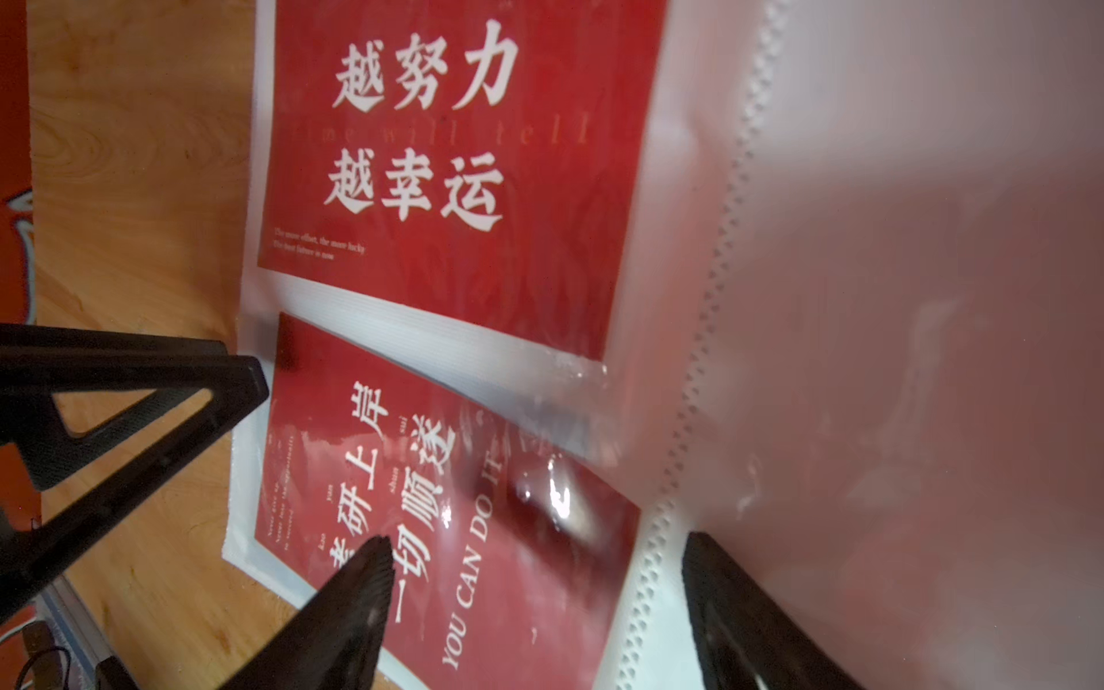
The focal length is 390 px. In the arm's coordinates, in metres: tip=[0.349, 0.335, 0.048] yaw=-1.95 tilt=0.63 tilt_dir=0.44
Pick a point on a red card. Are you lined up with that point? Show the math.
Red card: pixel (457, 118)
Spot straight below the gripper: (582, 515)
Error right in the picture ≈ -0.038 m
Error up in the picture ≈ 0.112 m
Picture right, in the arm's axes = (cos(yaw), sin(yaw)) = (cos(-1.95), sin(-1.95)) = (-0.370, -0.929)
Picture up, in the arm's axes = (-sin(yaw), cos(yaw)) = (0.929, -0.370)
Move = error right * picture right + error up * picture up = -0.038 * (-0.370, -0.929) + 0.112 * (0.929, -0.370) = (0.118, -0.006) m
New position = tip + move = (0.349, 0.335) + (0.118, -0.006) = (0.467, 0.329) m
Distance to move = sqrt(0.118^2 + (-0.006)^2) = 0.118 m
Lined up (within 0.02 m)? 0.118 >= 0.02, so no
